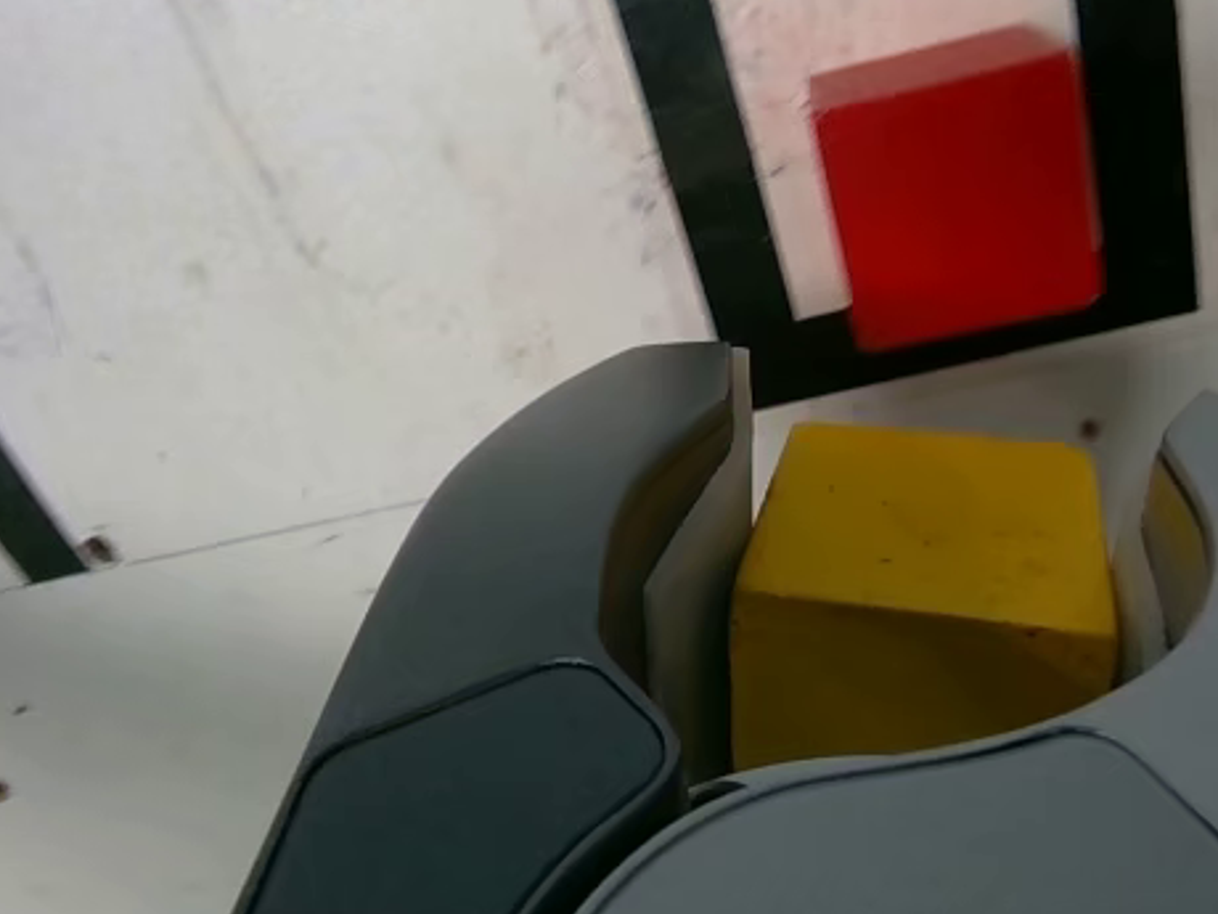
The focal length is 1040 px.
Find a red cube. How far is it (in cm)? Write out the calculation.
Pixel: (951, 141)
Endpoints: (832, 210), (1087, 162)
Size in pixels = √((1087 − 832)² + (210 − 162)²) = 259 px
Real size ≈ 4.0 cm
Distance = focal length × real size ÷ size in pixels = 1040 × 4.0 ÷ 259 = 16.1 cm
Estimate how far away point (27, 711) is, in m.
0.29
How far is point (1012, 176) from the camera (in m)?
0.16
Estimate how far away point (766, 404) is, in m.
0.23
